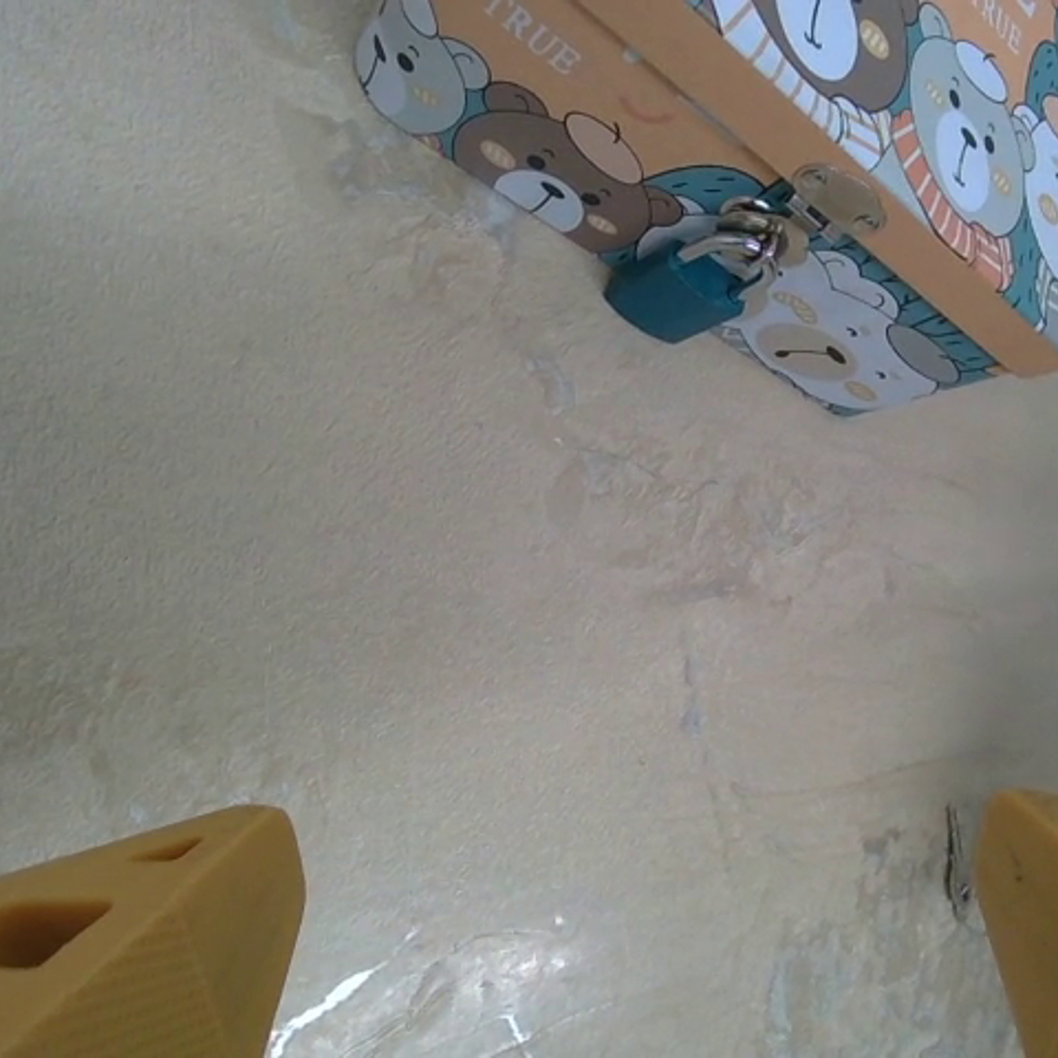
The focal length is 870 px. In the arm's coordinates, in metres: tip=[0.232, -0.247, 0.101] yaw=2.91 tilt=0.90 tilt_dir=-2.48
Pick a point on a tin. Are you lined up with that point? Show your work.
Tin: pixel (655, 67)
Going straight down, the gripper lands at: (346, 784)
Error right in the image ≈ 0.025 m
Error up in the image ≈ 0.126 m
Image right, in the arm's axes = (cos(yaw), sin(yaw)) = (cos(2.91), sin(2.91)) = (-0.973, 0.230)
Image up, in the arm's axes = (-sin(yaw), cos(yaw)) = (-0.230, -0.973)
Move = error right × image right + error up × image up = 0.025 × (-0.973, 0.230) + 0.126 × (-0.230, -0.973) = (-0.053, -0.117) m
Target = tip + move = (0.232, -0.247) + (-0.053, -0.117) = (0.179, -0.364) m
Distance to move = √((-0.053)² + (-0.117)²) = 0.128 m
Lined up (within 0.02 m)? 0.128 ≥ 0.02, so no
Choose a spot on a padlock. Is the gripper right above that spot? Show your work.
Padlock: pixel (671, 287)
Going straight down, the gripper lands at: (346, 784)
Error right in the image ≈ 0.060 m
Error up in the image ≈ 0.110 m
Image right, in the arm's axes = (cos(yaw), sin(yaw)) = (cos(2.91), sin(2.91)) = (-0.973, 0.230)
Image up, in the arm's axes = (-sin(yaw), cos(yaw)) = (-0.230, -0.973)
Move = error right × image right + error up × image up = 0.060 × (-0.973, 0.230) + 0.110 × (-0.230, -0.973) = (-0.084, -0.093) m
Target = tip + move = (0.232, -0.247) + (-0.084, -0.093) = (0.148, -0.340) m
Distance to move = √((-0.084)² + (-0.093)²) = 0.125 m
Lined up (within 0.02 m)? 0.125 ≥ 0.02, so no
